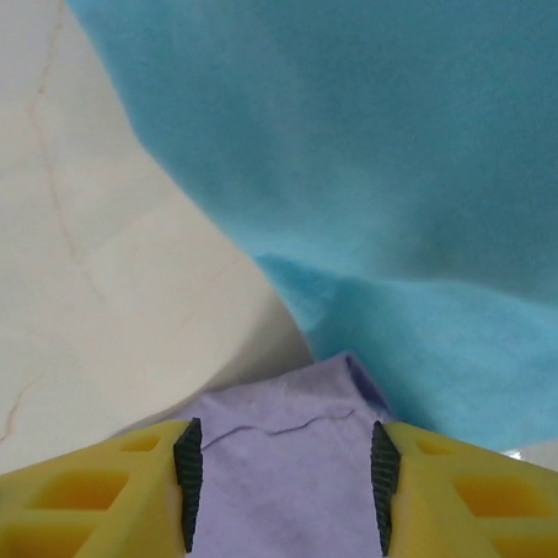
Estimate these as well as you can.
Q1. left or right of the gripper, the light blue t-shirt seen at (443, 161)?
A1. Right

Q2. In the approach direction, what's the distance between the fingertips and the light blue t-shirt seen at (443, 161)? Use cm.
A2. 2.8 cm

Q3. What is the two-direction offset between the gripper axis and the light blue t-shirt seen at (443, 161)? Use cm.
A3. Right by 3.1 cm and up by 4.8 cm

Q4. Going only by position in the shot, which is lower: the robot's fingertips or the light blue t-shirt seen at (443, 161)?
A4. The robot's fingertips

